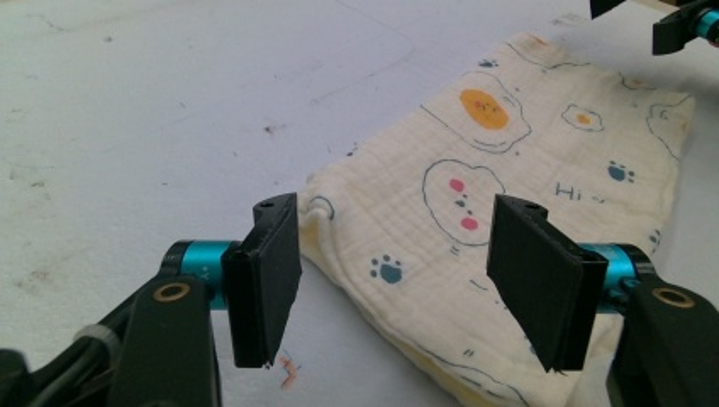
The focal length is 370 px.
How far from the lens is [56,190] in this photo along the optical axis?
0.17m

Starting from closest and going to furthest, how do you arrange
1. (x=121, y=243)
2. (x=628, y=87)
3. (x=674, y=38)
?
1. (x=121, y=243)
2. (x=674, y=38)
3. (x=628, y=87)

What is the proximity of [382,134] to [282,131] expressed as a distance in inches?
2.40

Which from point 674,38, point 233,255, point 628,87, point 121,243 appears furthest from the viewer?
point 628,87

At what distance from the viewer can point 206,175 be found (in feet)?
0.63

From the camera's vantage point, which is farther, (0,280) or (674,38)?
(674,38)

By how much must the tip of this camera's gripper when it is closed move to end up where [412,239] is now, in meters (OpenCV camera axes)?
(0.015, 0.010, 0.061)

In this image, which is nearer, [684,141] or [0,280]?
[0,280]

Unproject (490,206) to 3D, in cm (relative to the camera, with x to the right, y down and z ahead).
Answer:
(7.0, 0.1, 19.5)

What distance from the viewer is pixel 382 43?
306 mm

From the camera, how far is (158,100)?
226 millimetres

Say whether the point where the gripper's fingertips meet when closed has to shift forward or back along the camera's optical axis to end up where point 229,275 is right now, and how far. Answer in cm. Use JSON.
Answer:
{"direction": "back", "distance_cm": 4.2}

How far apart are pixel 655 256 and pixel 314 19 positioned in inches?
11.84

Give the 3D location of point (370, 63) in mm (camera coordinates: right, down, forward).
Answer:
(8, -107, 282)

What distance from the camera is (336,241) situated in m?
0.16

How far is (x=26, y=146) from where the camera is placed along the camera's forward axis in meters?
0.19

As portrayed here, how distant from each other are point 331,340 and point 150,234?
94mm

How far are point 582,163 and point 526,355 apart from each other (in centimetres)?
14.2

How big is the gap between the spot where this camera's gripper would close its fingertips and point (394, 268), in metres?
0.05

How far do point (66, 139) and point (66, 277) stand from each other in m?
0.09

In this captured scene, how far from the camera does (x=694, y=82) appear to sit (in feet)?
1.06

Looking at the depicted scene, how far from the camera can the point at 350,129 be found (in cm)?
22.8

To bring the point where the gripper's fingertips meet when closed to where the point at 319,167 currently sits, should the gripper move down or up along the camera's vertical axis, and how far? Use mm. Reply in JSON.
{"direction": "up", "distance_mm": 28}

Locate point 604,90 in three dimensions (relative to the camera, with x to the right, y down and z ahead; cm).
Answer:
(19.0, -8.8, 28.3)

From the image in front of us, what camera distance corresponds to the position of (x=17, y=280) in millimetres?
144

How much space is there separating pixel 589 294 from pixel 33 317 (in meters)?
0.18

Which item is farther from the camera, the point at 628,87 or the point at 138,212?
the point at 628,87
